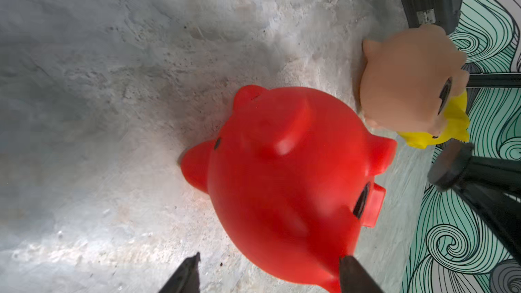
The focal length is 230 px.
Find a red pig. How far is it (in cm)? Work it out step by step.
Position in the image: (292, 162)
Endpoints: (248, 258), (323, 92)
Apparent size = sqrt((323 - 248)^2 + (258 - 92)^2) = 182 px
True size ≈ 8.9 cm
Depth = focal length * true size / apparent size = 230 * 8.9 / 182 = 11.2 cm
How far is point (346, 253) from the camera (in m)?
0.101
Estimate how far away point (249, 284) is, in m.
0.228
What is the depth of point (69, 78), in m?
0.115
